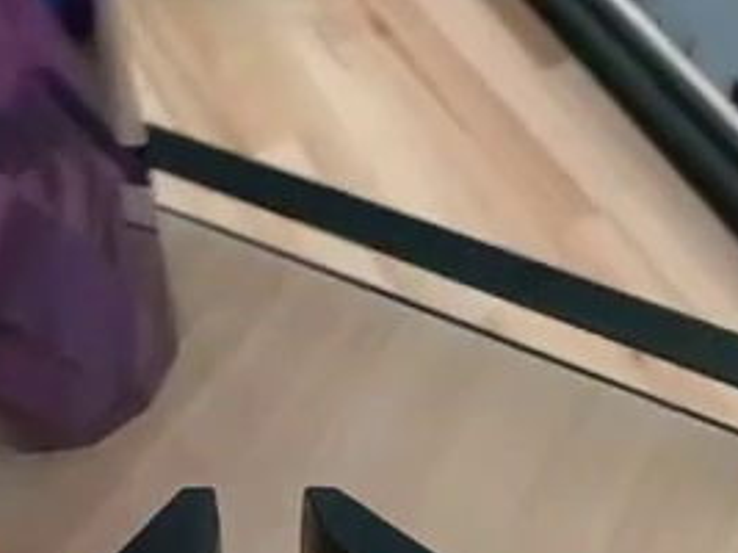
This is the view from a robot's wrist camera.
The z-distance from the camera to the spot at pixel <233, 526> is 19.9 cm.
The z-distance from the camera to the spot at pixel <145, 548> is 8.1 cm.
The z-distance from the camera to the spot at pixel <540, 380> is 21.8 cm.
